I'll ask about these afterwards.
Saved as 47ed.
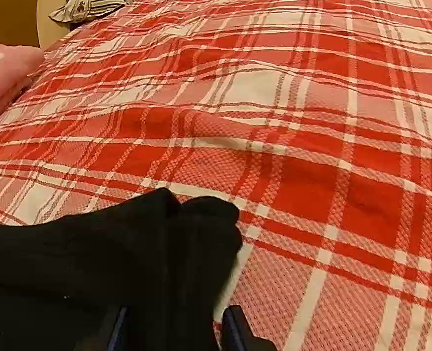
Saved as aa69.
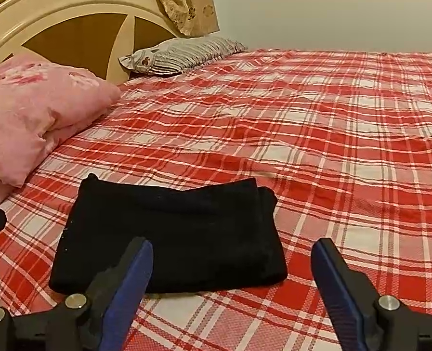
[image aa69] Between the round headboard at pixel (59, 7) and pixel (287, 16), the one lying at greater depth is pixel (287, 16).
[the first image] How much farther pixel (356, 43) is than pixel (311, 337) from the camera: 156mm.
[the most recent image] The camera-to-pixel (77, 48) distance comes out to 1049mm.
